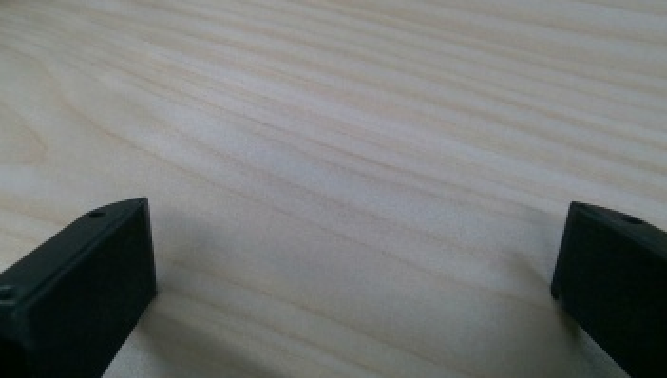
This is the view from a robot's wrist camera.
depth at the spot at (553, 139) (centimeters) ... 12.0
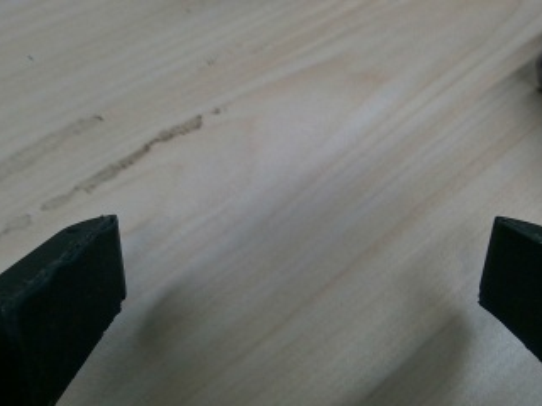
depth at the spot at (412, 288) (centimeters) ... 11.1
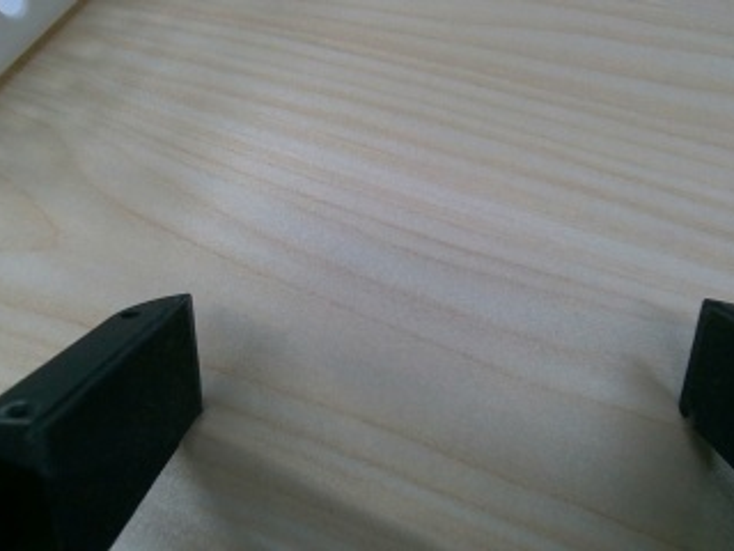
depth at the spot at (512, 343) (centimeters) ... 10.3
